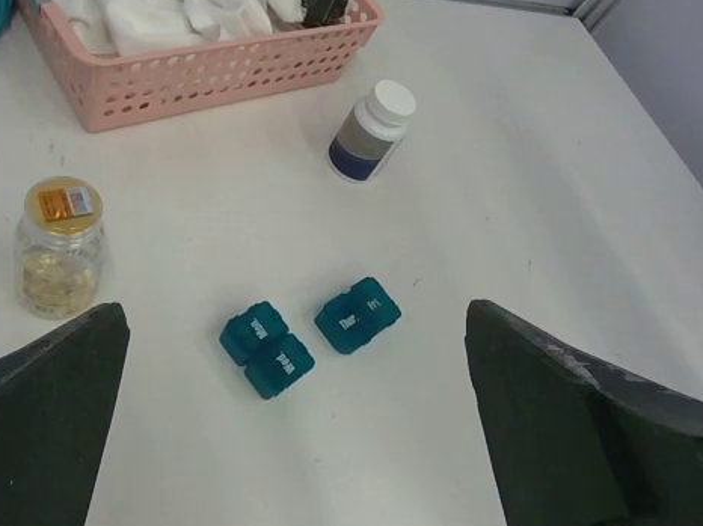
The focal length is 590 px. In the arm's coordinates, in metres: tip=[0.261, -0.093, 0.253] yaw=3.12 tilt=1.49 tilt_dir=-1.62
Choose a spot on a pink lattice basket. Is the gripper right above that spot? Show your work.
Pink lattice basket: pixel (113, 91)
Spot straight below the gripper: (154, 497)
Gap right in the image ≈ -0.071 m
Gap up in the image ≈ 0.261 m
Image right, in the arm's axes = (cos(yaw), sin(yaw)) = (cos(3.12), sin(3.12)) = (-1.000, 0.022)
Image up, in the arm's axes = (-sin(yaw), cos(yaw)) = (-0.022, -1.000)
Move = gap right · image right + gap up · image up = -0.071 · (-1.000, 0.022) + 0.261 · (-0.022, -1.000) = (0.065, -0.263) m
New position = tip + move = (0.261, -0.093) + (0.065, -0.263) = (0.326, -0.356) m
Length of the move = √(0.065² + (-0.263)²) = 0.271 m
Lined up (within 0.02 m)? 0.271 ≥ 0.02, so no
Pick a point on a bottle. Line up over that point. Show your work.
Bottle: pixel (371, 133)
Spot straight below the gripper: (154, 497)
Gap right in the image ≈ 0.132 m
Gap up in the image ≈ 0.275 m
Image right, in the arm's axes = (cos(yaw), sin(yaw)) = (cos(3.12), sin(3.12)) = (-1.000, 0.022)
Image up, in the arm's axes = (-sin(yaw), cos(yaw)) = (-0.022, -1.000)
Move = gap right · image right + gap up · image up = 0.132 · (-1.000, 0.022) + 0.275 · (-0.022, -1.000) = (-0.138, -0.272) m
New position = tip + move = (0.261, -0.093) + (-0.138, -0.272) = (0.123, -0.365) m
Length of the move = √((-0.138)² + (-0.272)²) = 0.305 m
Lined up before the move (within 0.02 m)? 0.305 ≥ 0.02, so no
